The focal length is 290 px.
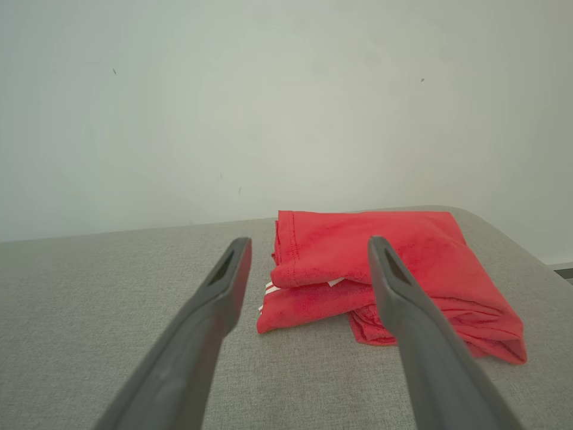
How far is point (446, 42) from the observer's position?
1.649 ft

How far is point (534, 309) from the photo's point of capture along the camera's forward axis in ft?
0.894

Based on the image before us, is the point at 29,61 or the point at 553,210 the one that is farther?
the point at 553,210

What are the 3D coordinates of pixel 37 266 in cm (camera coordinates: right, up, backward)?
(-32.2, -6.6, -40.5)

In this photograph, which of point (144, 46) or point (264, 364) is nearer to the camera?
point (264, 364)

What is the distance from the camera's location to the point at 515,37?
19.45 inches

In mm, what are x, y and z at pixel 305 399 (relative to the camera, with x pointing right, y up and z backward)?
(14, -138, -217)

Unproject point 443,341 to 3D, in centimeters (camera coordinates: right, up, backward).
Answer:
(3.3, -2.7, -5.9)

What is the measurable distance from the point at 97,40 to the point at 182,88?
152 mm

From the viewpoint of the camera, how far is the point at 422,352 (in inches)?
2.36

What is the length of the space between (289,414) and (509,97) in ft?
2.213

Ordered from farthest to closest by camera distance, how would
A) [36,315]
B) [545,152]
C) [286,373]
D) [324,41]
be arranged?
[545,152] > [324,41] > [36,315] > [286,373]

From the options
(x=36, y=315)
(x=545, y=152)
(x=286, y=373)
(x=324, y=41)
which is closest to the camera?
(x=286, y=373)

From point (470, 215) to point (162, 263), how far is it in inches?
19.31

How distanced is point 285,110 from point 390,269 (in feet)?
1.715

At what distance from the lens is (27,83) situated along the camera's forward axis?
0.543 m

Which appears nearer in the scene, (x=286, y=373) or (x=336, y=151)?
(x=286, y=373)

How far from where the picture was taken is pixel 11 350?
0.913 ft

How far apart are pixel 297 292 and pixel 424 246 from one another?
12.5cm

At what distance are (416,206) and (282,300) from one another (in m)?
0.490

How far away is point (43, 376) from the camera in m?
0.252

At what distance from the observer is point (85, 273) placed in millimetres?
377

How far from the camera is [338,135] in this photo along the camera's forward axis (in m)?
0.580
